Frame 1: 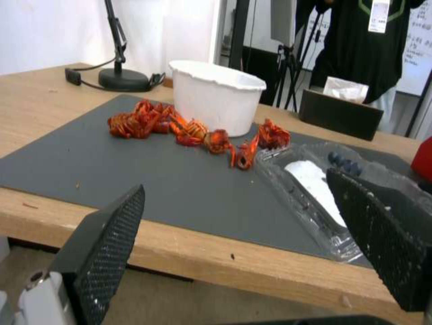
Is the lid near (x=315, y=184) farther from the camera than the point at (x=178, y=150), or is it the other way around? the point at (x=178, y=150)
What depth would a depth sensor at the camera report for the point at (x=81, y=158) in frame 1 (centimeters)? 31.6 cm
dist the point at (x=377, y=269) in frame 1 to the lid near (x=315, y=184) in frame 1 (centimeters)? 25.0 cm
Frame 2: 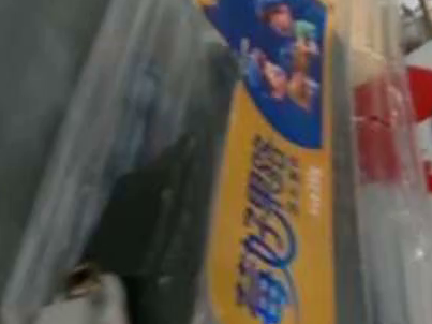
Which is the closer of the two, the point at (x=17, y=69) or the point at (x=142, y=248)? the point at (x=142, y=248)
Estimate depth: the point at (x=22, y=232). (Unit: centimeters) 13.7 cm
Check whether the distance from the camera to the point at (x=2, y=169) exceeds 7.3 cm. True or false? true
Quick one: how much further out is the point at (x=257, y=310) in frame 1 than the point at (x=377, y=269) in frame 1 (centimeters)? 101.4 cm
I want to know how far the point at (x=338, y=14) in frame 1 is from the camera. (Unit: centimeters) 107.0 cm
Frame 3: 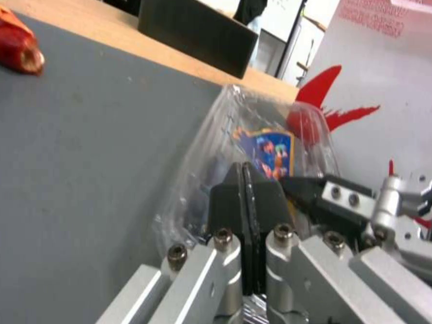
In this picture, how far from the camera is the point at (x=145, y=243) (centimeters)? 12.2 cm
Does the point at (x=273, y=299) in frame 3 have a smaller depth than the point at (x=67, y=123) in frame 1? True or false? true
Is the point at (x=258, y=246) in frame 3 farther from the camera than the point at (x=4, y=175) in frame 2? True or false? false
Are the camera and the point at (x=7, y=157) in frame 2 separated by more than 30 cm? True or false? false
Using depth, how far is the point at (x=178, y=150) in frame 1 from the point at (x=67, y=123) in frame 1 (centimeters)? 21.1 cm
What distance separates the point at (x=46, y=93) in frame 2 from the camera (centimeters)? 15.8 cm
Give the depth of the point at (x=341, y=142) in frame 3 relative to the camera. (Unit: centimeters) 29.5 cm
